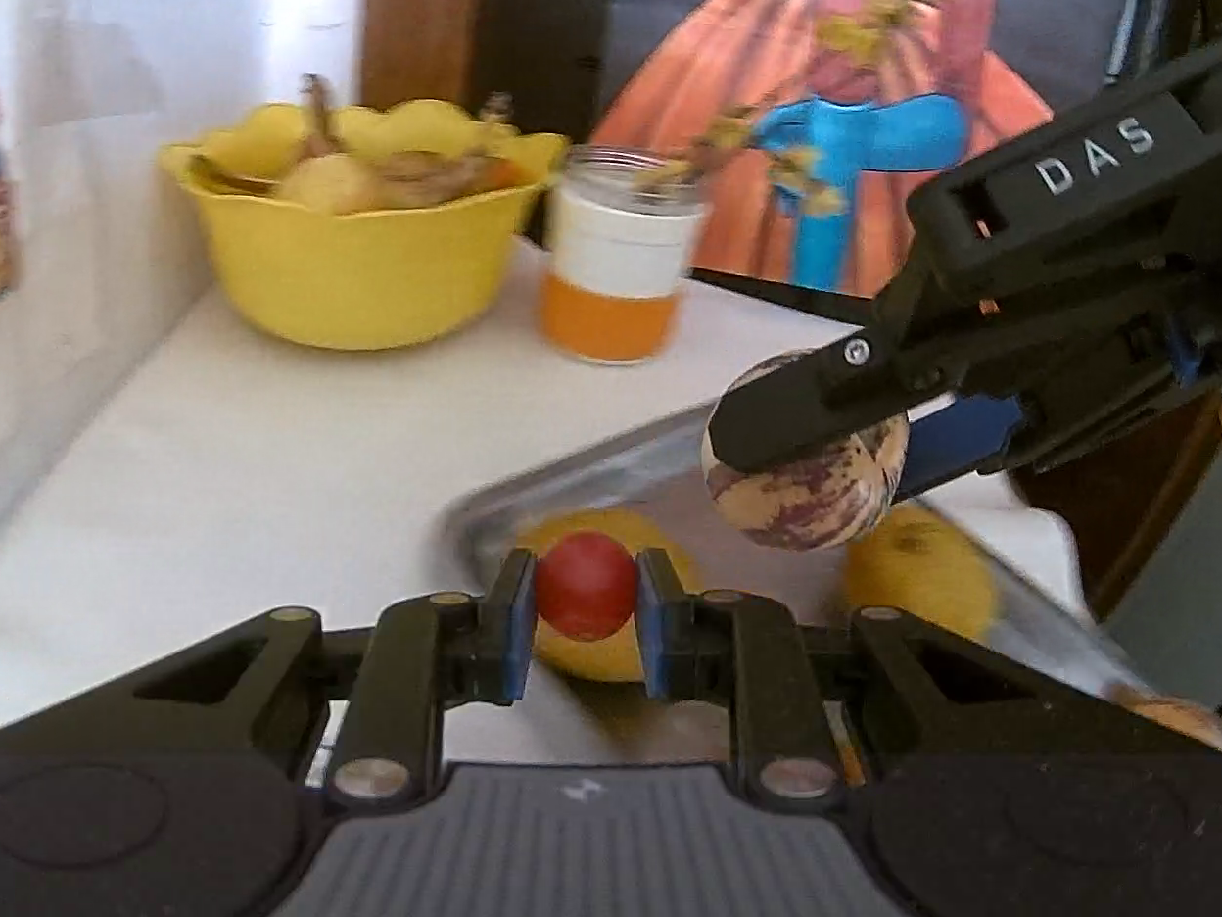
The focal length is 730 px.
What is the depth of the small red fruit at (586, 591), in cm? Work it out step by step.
True span ~ 2.2 cm
Endpoints: (586, 531), (586, 640)
Apparent span = 640 - 531 = 109 px
Distance from the camera = focal length * true span / apparent span = 730 * 2.2 / 109 = 14.7 cm
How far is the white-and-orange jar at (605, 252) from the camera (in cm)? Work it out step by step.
True span ~ 7.3 cm
Endpoints: (551, 236), (684, 275)
Apparent span = sqrt((684 - 551)**2 + (275 - 236)**2) = 139 px
Distance from the camera = focal length * true span / apparent span = 730 * 7.3 / 139 = 38.3 cm
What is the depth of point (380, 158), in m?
0.434
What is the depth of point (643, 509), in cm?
30.4
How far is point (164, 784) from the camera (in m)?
0.051
